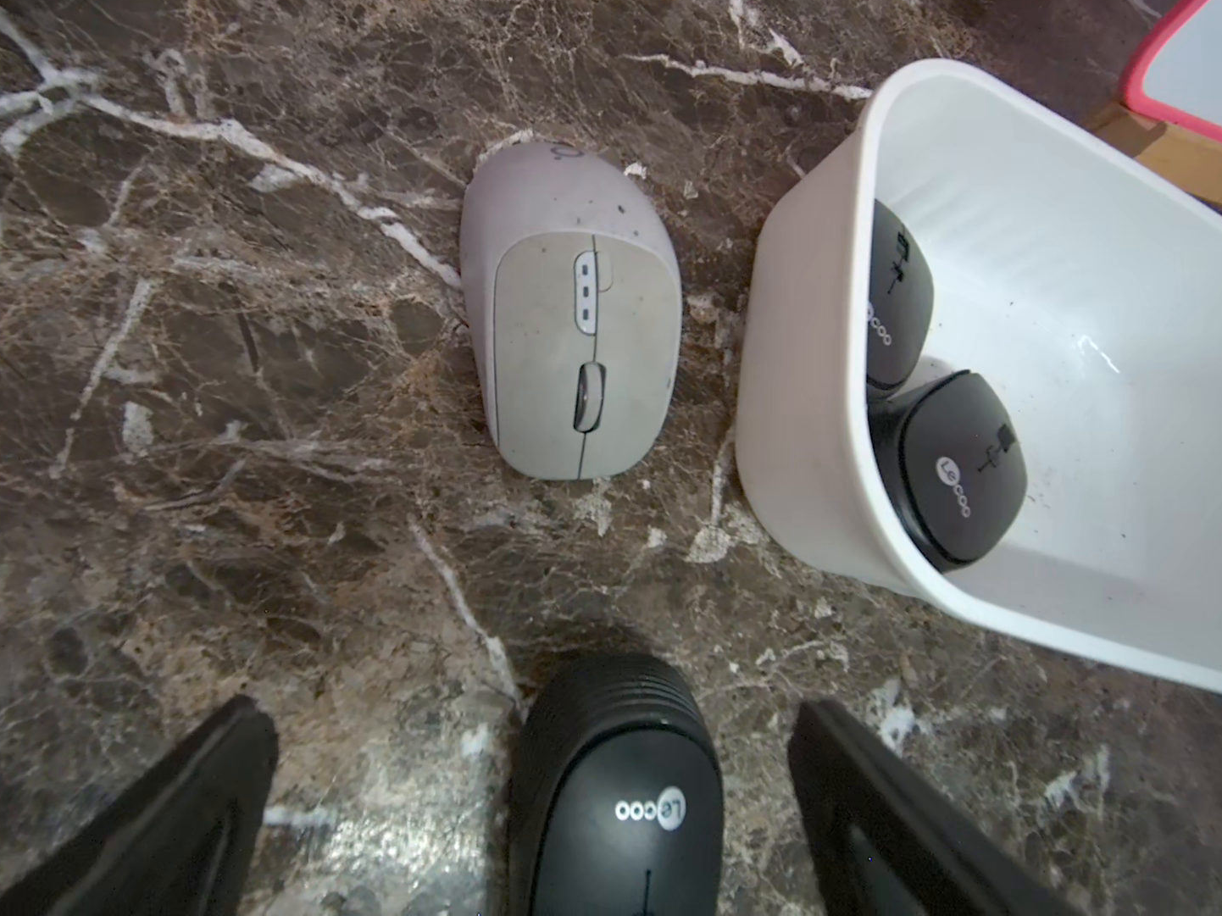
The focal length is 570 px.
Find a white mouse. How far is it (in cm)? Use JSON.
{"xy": [569, 271], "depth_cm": 15.9}
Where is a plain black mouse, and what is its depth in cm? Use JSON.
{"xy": [948, 447], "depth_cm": 20.1}
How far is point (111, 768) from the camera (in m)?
0.138
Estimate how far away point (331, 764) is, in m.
0.152
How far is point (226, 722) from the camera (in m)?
0.083
